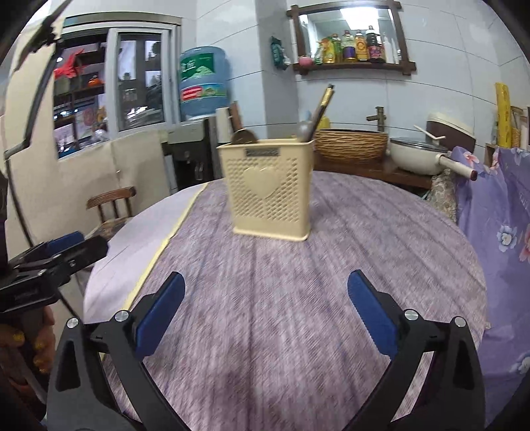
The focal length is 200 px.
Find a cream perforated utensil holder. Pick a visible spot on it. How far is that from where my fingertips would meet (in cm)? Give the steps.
Where the fingertips would meet: pixel (267, 270), depth: about 12.9 cm
Cream perforated utensil holder: pixel (267, 175), depth: about 29.1 cm
Forward = object depth - fingertip depth = 29.1 - 12.9 = 16.2 cm
Right of the fingertips: about 0.2 cm
Down from the fingertips: about -9.2 cm
Total distance = sqrt(forward^2 + right^2 + down^2) = sqrt(16.2^2 + 0.2^2 + (-9.2)^2) = 18.6 cm
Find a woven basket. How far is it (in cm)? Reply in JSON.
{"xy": [335, 144], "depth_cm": 79.9}
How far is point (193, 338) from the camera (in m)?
0.170
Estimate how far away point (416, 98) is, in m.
0.778
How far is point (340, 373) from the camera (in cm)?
12.6
